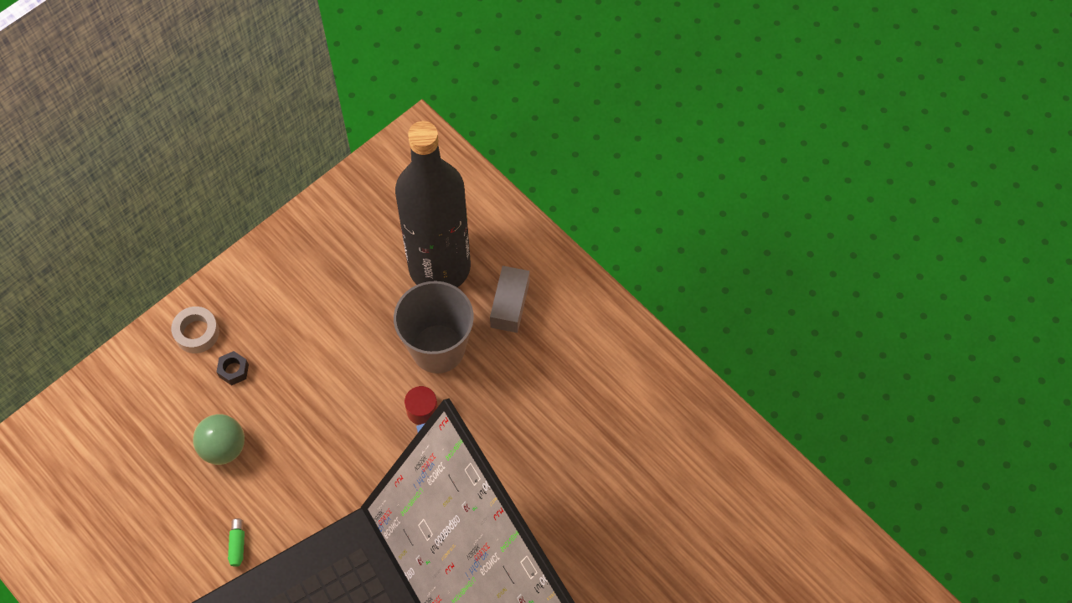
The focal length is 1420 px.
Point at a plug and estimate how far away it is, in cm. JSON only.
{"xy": [236, 543], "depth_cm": 155.6}
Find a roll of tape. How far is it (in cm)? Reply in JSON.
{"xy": [191, 317], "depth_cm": 167.5}
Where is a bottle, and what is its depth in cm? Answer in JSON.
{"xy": [432, 212], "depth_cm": 152.8}
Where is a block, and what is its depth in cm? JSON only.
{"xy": [509, 299], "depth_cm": 166.6}
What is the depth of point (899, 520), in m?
2.29
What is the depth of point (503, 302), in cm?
166.4
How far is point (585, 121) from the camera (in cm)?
260.9
